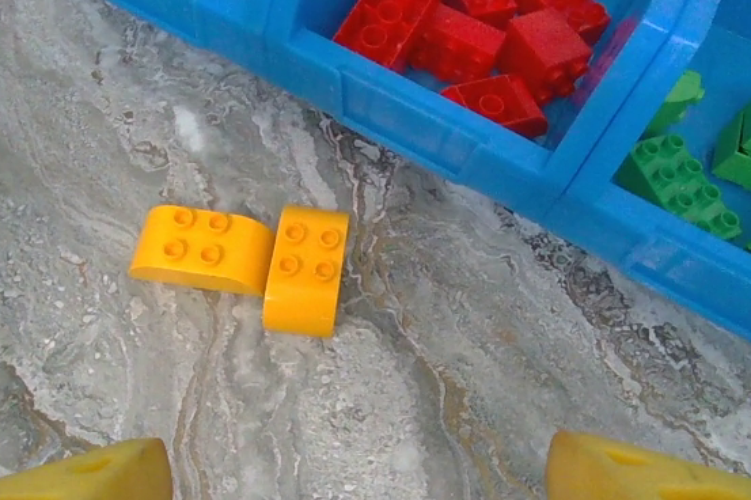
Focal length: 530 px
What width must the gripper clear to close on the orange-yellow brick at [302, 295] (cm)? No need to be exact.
Maybe 3 cm.
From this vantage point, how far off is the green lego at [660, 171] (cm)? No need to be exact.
Approximately 26 cm.
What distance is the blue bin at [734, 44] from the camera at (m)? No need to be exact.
I'd say 0.33 m.
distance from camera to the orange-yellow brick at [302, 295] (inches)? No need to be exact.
About 9 in.
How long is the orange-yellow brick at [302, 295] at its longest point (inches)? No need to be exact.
It measures roughly 2 in.
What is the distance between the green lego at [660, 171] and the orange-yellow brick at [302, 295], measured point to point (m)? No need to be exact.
Looks like 0.19 m.
